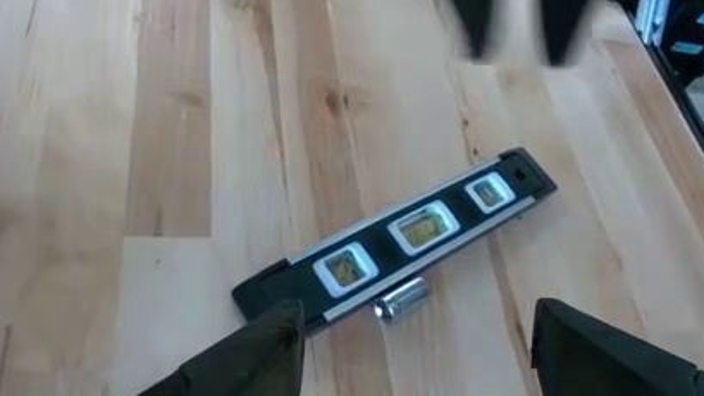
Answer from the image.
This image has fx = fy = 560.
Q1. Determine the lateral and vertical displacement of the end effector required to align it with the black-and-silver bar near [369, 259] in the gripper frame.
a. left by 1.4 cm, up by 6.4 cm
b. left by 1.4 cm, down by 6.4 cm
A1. b

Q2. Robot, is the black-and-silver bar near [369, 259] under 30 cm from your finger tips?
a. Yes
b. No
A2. a

